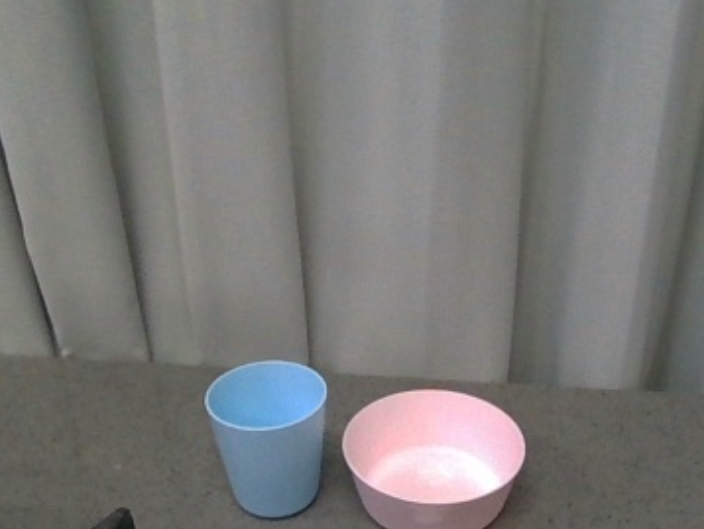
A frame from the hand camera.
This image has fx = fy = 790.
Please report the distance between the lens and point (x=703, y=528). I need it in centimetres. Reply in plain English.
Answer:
Along the camera's viewing axis, point (x=703, y=528) is 48.3 cm out.
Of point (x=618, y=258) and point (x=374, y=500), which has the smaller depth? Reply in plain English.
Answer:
Of point (x=618, y=258) and point (x=374, y=500), the lower depth value goes to point (x=374, y=500).
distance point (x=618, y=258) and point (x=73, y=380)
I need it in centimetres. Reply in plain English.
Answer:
As the crow flies, point (x=618, y=258) to point (x=73, y=380) is 45.7 cm.
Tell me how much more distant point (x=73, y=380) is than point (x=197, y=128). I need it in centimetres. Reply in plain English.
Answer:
Compared with point (x=197, y=128), point (x=73, y=380) is farther from the lens by 8.9 cm.
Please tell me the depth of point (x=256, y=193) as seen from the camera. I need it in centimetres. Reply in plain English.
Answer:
The z-distance from the camera to point (x=256, y=193) is 59.7 cm.
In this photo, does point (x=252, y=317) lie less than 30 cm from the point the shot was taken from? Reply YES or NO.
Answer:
NO.
